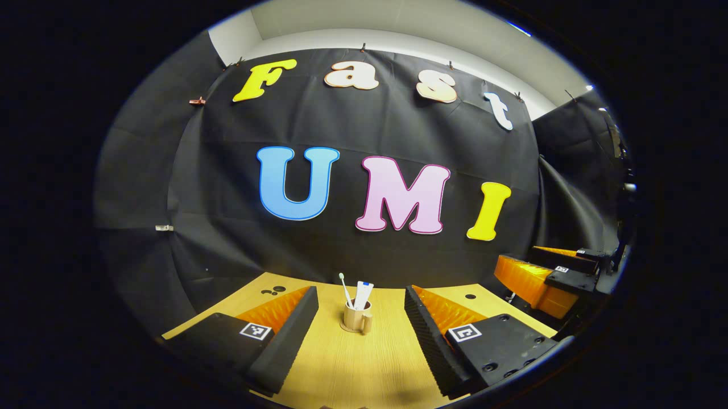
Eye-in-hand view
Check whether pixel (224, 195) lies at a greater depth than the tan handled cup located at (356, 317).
Yes
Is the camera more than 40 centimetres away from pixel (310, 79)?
Yes
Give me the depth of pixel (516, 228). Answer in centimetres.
68.0 centimetres
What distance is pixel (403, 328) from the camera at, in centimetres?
42.8 centimetres
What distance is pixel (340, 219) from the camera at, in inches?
26.4 inches
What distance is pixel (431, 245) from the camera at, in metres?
0.692 metres
